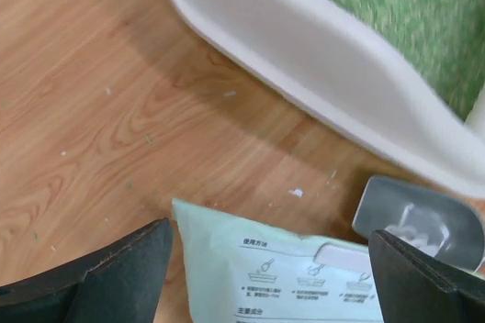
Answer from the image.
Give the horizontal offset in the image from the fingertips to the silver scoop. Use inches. right by 6.6 inches
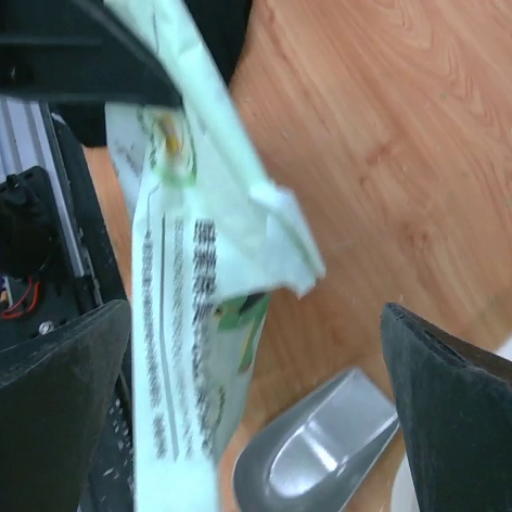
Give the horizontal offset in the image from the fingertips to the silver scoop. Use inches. right by 1.2 inches
